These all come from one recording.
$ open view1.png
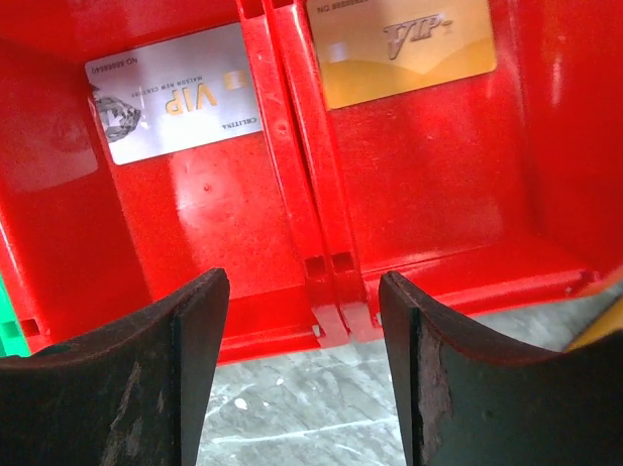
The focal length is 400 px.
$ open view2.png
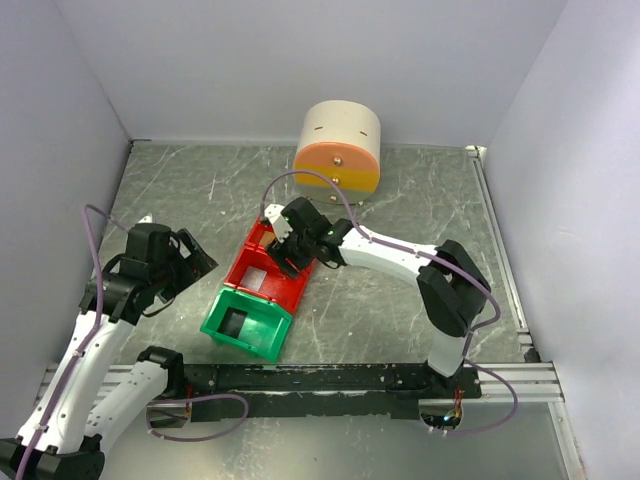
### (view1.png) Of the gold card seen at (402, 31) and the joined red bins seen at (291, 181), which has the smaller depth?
joined red bins

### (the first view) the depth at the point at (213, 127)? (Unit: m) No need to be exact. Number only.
0.21

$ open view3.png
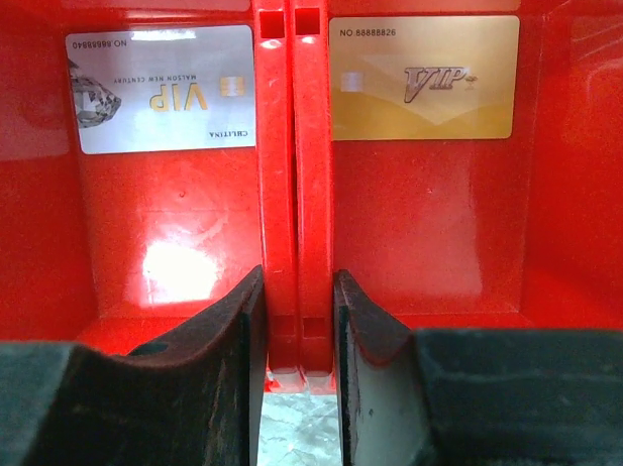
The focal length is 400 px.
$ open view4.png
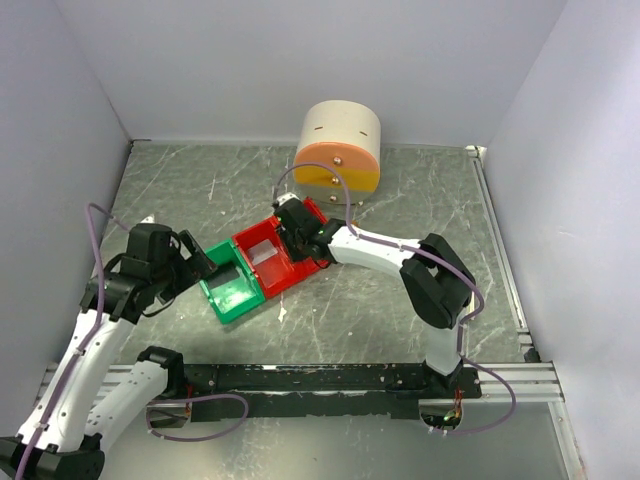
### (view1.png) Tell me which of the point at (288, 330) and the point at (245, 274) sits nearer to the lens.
point at (288, 330)

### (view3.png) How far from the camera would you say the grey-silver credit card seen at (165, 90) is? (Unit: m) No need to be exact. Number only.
0.18

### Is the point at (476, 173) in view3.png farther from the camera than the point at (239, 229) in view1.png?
no

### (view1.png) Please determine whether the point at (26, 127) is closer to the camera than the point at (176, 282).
yes

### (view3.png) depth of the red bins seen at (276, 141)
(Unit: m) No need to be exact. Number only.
0.11

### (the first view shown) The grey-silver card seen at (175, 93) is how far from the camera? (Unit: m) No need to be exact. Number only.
0.20

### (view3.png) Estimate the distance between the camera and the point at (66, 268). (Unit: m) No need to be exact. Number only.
0.18

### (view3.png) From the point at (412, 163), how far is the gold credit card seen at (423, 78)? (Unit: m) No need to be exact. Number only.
0.04

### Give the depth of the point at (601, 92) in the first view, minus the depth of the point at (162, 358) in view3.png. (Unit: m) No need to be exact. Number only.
0.08

